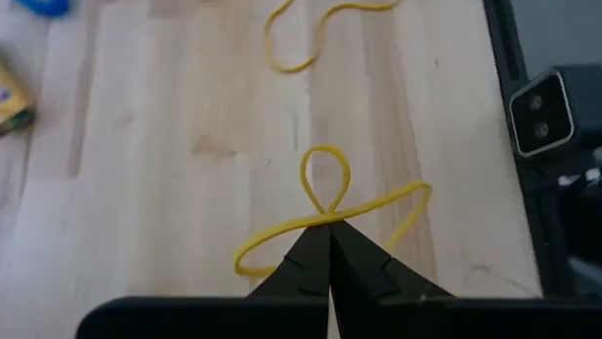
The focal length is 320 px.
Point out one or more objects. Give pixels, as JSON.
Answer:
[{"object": "yellow rubber band", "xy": [325, 182]}]

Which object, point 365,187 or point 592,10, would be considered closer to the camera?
point 365,187

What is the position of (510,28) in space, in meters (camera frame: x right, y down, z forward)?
(0.162, -0.109, 0.246)

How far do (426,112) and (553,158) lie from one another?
82 mm

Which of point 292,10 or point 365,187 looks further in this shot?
point 292,10

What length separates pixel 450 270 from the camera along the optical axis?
20.8cm

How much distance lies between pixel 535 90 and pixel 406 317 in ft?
0.687

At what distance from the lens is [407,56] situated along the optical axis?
0.808 feet

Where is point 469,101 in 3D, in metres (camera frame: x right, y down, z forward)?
(0.124, -0.050, 0.234)

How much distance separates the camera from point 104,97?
255mm

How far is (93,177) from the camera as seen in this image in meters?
0.239

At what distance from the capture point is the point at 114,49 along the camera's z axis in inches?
10.43

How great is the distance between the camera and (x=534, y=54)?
9.39 inches

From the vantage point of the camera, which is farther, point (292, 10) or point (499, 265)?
point (292, 10)

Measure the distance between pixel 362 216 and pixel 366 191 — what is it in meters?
0.017

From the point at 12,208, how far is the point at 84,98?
9.9 centimetres

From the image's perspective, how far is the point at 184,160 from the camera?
0.779 feet

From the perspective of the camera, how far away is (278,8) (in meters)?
0.264
